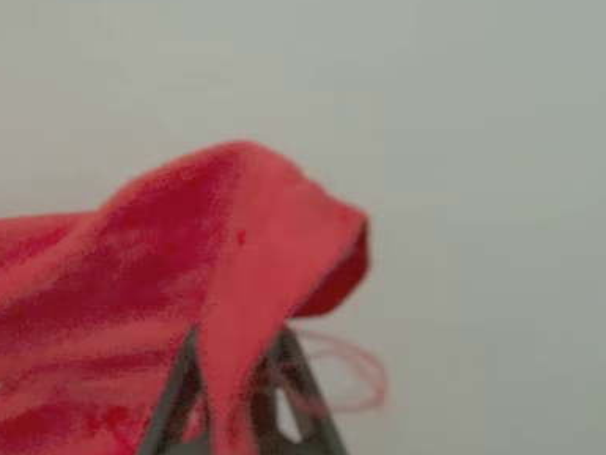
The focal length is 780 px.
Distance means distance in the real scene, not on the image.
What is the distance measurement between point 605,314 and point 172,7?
179 mm

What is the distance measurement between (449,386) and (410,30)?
129 millimetres

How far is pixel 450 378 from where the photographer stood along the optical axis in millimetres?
289

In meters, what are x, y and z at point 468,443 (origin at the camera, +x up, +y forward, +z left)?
(-0.084, 0.300, -0.064)

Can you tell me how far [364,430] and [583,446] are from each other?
8.2cm

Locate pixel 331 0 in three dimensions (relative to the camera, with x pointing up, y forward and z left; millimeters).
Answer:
(70, 246, -8)

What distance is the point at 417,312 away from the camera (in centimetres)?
28.1

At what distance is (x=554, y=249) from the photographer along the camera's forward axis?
0.268m

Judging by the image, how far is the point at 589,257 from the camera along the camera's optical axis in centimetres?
26.8

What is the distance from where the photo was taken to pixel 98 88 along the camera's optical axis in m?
0.260

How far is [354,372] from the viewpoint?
0.293 m

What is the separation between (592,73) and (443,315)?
0.093 meters

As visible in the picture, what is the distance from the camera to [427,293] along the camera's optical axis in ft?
0.910

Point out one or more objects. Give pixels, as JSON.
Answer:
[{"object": "loose thread", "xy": [381, 378]}]

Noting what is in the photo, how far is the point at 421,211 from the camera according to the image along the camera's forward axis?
0.267 metres
